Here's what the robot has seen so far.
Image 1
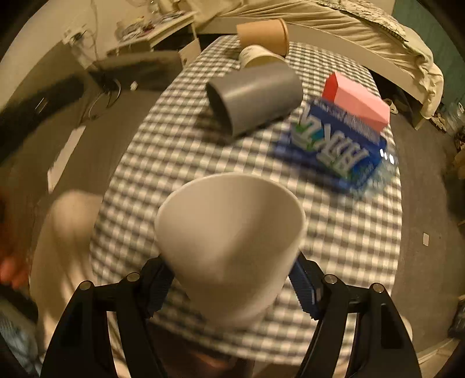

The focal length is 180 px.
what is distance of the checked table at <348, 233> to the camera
16.0 cm
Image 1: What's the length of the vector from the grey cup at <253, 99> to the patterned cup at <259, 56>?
7.2 cm
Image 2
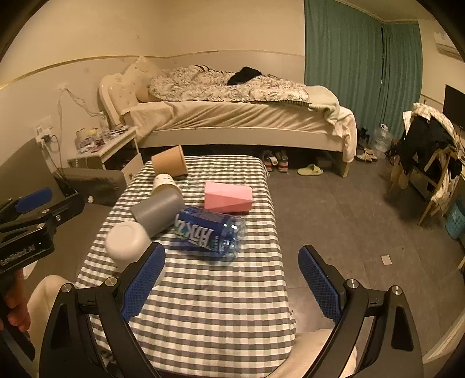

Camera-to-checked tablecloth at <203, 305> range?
23.0 cm
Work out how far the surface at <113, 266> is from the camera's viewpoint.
26.8 cm
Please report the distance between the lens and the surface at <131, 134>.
114.7 cm
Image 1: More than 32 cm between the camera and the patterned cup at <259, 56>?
no
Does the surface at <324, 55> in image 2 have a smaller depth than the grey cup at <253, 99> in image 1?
no
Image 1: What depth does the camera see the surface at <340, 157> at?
14.1 cm
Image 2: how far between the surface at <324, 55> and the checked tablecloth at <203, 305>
316.8 cm
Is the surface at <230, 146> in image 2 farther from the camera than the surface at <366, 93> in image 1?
yes
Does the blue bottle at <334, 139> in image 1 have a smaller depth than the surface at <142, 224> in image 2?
yes
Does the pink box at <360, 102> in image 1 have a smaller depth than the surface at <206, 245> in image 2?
yes
